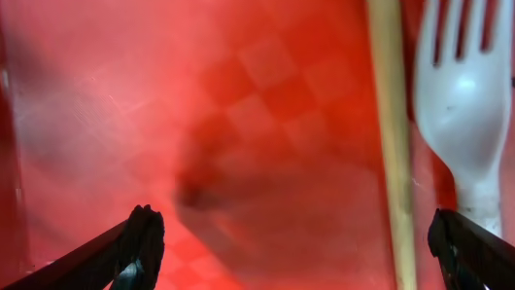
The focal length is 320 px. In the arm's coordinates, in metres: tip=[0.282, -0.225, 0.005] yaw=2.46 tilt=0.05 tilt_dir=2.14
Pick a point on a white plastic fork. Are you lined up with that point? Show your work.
White plastic fork: pixel (462, 87)
Going straight down, the gripper lands at: (295, 194)
Offset right in the picture ≈ 0.044 m
Offset up in the picture ≈ 0.042 m
Picture right, in the arm's axes = (cos(yaw), sin(yaw)) = (cos(2.46), sin(2.46)) = (-0.777, 0.630)
Picture up, in the arm's axes = (-sin(yaw), cos(yaw)) = (-0.630, -0.777)
Move = offset right · picture right + offset up · picture up = 0.044 · (-0.777, 0.630) + 0.042 · (-0.630, -0.777) = (-0.061, -0.005) m
Target = tip + move = (0.282, -0.225) + (-0.061, -0.005) = (0.221, -0.230) m
Length of the move = √((-0.061)² + (-0.005)²) = 0.061 m
Lined up (within 0.02 m)? 0.061 ≥ 0.02, so no
